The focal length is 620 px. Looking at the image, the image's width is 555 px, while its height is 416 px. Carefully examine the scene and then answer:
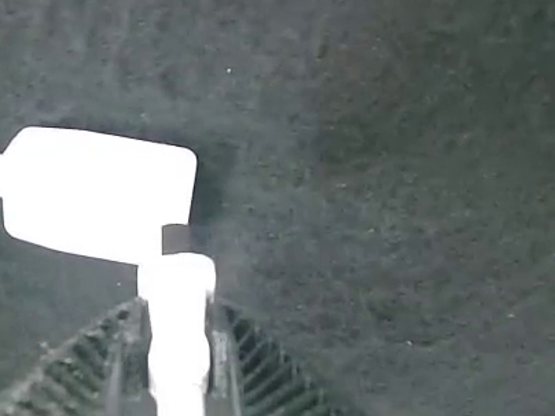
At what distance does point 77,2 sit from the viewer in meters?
0.149

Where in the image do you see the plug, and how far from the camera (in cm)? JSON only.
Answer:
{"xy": [179, 368], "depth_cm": 11.4}

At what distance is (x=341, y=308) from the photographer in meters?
0.202

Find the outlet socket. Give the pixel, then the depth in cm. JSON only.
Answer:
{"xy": [96, 197], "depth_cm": 15.9}

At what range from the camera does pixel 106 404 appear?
0.309ft

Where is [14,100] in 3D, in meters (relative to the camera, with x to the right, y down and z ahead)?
(-0.069, -0.028, 0.161)

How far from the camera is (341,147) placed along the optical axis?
173 millimetres

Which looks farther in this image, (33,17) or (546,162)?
(546,162)

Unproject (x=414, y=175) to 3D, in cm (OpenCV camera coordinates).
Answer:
(3.7, -0.9, 17.8)

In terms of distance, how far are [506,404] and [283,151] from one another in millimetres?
127

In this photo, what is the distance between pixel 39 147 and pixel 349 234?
91 mm

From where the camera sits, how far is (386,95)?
0.166 meters

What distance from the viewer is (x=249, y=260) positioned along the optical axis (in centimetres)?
19.0

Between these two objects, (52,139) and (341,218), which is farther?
(341,218)

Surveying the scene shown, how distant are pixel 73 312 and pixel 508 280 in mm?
138

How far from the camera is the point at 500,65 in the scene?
163 millimetres

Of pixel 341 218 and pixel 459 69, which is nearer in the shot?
pixel 459 69

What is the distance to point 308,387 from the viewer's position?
0.335ft
